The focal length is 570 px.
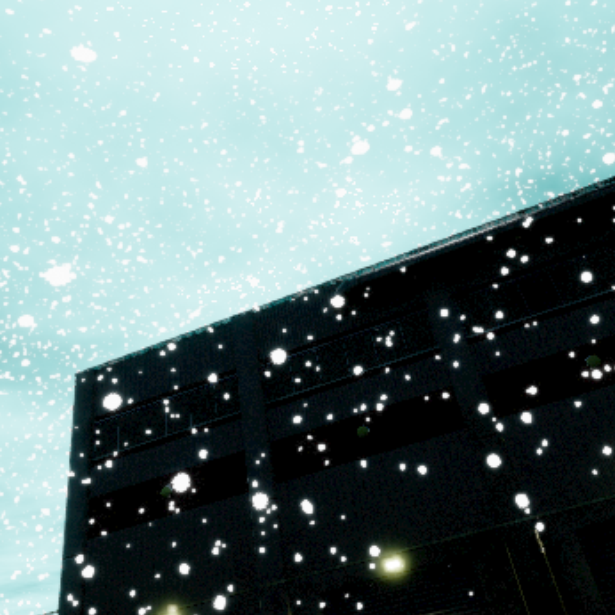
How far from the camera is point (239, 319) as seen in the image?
24.4m

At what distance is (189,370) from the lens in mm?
24565

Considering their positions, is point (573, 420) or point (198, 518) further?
point (198, 518)

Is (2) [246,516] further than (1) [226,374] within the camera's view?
No

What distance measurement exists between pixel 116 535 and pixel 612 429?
1789cm

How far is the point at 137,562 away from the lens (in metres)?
22.0

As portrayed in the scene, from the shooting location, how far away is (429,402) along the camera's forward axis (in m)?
20.1

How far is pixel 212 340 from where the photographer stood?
24737mm

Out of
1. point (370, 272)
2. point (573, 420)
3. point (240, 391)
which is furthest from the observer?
point (240, 391)

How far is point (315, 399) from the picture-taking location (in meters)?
21.8

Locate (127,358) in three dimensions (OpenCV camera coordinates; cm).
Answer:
(-799, 219, 2605)

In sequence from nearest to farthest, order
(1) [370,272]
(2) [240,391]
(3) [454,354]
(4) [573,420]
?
(4) [573,420], (3) [454,354], (1) [370,272], (2) [240,391]

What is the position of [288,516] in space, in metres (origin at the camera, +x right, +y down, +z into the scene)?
(-0.59, 7.06, 20.47)

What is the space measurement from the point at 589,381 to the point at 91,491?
19150 mm

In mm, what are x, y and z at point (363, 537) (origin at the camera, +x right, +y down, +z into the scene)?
(1848, 7310, 19235)

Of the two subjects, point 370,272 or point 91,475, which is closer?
point 370,272

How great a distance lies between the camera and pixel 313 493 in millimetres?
20432

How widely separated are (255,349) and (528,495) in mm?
11186

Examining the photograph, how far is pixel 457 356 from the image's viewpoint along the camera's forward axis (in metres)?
20.1

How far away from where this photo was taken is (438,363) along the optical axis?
67.1 ft

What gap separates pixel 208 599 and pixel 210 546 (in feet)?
5.32

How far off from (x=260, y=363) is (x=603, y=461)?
40.9ft

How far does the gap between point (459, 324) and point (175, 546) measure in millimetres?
12933
